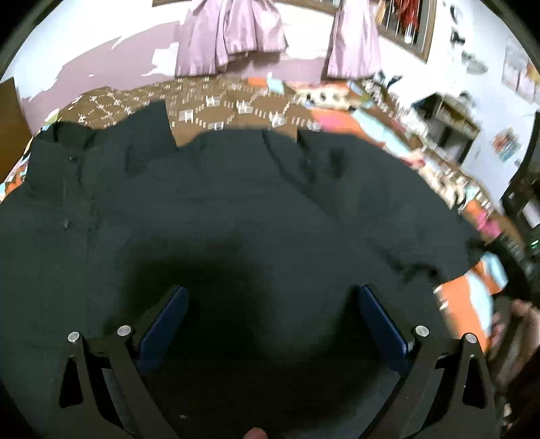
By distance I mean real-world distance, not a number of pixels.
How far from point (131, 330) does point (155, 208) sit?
0.099 m

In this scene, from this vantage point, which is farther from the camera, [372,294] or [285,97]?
[285,97]

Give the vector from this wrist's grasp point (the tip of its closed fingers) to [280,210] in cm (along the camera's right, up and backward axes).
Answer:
(0.7, 4.7, -0.7)

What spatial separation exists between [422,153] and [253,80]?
2.117ft

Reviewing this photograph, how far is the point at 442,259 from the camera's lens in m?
0.118

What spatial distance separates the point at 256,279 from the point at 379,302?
6.5cm

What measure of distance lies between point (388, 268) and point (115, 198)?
0.735ft

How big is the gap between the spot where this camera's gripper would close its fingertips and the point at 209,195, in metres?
0.075

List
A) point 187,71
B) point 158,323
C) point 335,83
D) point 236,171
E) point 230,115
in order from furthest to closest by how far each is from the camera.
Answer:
point 335,83, point 187,71, point 230,115, point 236,171, point 158,323

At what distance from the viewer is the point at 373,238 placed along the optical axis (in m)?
0.130

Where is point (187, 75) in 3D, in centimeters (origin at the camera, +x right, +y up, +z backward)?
(-36.2, 66.7, -67.2)

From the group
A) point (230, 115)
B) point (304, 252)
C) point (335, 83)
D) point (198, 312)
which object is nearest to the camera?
point (198, 312)

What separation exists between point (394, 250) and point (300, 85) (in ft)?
2.954

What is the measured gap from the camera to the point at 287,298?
10.5 centimetres

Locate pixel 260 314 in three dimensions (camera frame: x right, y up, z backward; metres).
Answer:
(-0.005, -0.044, -0.099)

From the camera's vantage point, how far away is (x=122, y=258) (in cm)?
11.2

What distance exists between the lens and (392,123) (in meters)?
0.585

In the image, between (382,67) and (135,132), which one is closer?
(135,132)

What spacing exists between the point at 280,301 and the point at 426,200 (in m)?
0.166

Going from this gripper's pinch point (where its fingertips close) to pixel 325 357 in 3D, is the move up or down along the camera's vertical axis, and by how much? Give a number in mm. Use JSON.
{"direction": "down", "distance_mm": 29}

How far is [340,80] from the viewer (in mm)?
870

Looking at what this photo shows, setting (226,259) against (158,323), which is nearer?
(158,323)

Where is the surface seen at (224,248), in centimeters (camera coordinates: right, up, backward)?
(-2.8, -1.2, -12.1)

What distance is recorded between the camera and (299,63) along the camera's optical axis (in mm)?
809

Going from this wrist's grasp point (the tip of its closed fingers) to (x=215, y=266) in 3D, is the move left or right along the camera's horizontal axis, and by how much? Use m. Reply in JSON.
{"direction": "left", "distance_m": 0.031}

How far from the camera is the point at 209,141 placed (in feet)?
0.631

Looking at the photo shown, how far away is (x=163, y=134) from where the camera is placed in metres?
0.206
